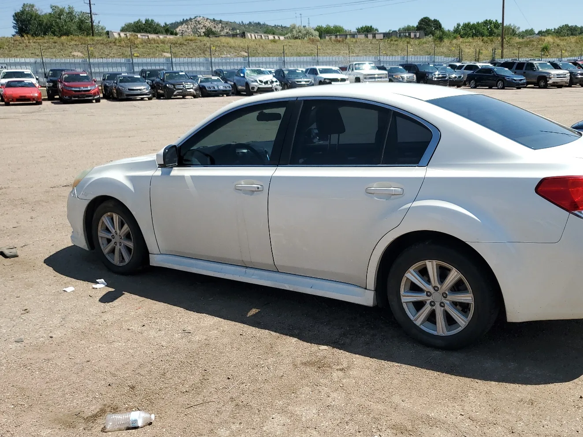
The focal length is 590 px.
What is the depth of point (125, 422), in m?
3.197
